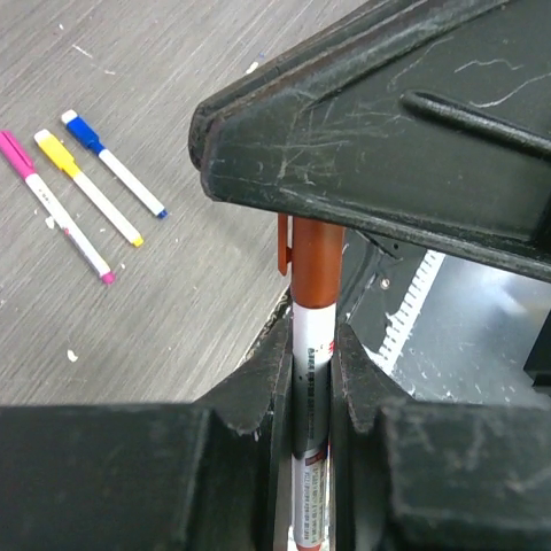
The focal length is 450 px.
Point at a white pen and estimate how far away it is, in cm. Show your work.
Location: (47, 142)
Edge pixels: (38, 132), (140, 245)
Size in pixels = √((140 − 38)² + (245 − 132)²) = 152 px
Physical size ≈ 11.4 cm
Distance from the camera = focal length × physical size / size in pixels = 450 × 11.4 / 152 = 33.8 cm
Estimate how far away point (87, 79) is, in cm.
37.9
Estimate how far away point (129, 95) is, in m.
0.392
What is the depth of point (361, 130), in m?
0.072
